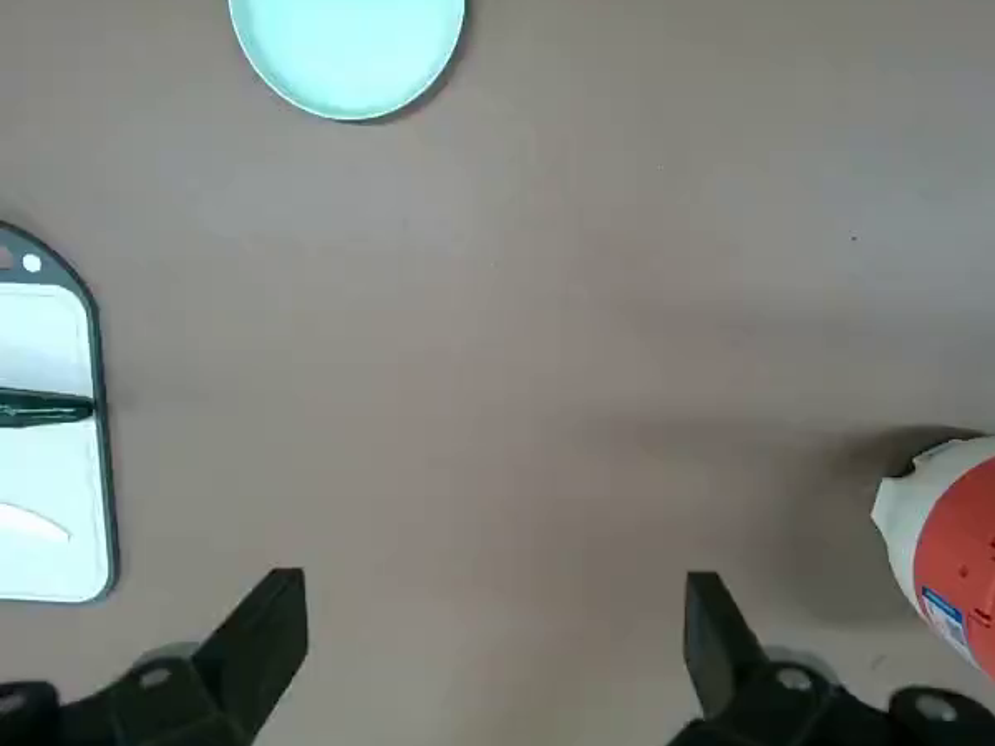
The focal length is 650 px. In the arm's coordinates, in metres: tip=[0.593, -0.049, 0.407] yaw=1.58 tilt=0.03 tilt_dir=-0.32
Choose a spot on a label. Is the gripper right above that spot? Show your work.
Label: pixel (946, 619)
Spot straight below the gripper: (536, 357)
Error right in the image ≈ 0.294 m
Error up in the image ≈ -0.174 m
Image right, in the arm's axes = (cos(yaw), sin(yaw)) = (cos(1.58), sin(1.58)) = (-0.009, 1.000)
Image up, in the arm's axes = (-sin(yaw), cos(yaw)) = (-1.000, -0.009)
Move = error right × image right + error up × image up = 0.294 × (-0.009, 1.000) + (-0.174) × (-1.000, -0.009) = (0.171, 0.296) m
Goal = tip + move = (0.593, -0.049) + (0.171, 0.296) = (0.764, 0.247) m
Length of the move = √(0.171² + 0.296²) = 0.342 m
Lined up (within 0.02 m)? 0.342 ≥ 0.02, so no
